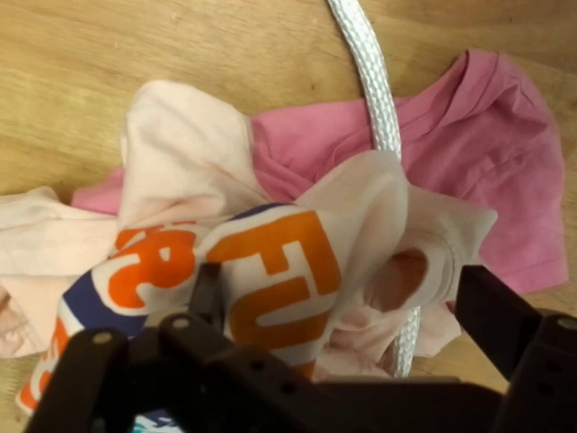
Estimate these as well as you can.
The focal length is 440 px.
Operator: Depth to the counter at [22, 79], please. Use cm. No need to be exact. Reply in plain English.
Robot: Looking through the camera, the counter at [22, 79] is about 22 cm away.
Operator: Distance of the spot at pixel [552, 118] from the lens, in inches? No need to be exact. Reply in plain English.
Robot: The spot at pixel [552, 118] is at a depth of 10 in.
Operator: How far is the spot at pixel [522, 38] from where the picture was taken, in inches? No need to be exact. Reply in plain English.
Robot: From the lens, the spot at pixel [522, 38] is about 10 in away.
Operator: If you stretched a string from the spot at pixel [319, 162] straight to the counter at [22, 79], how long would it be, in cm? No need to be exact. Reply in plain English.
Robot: The vector from the spot at pixel [319, 162] to the counter at [22, 79] has a length of 16 cm.
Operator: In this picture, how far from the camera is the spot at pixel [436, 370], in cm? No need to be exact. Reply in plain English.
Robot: From the lens, the spot at pixel [436, 370] is about 28 cm away.
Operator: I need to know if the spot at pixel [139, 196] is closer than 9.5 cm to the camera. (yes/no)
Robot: no
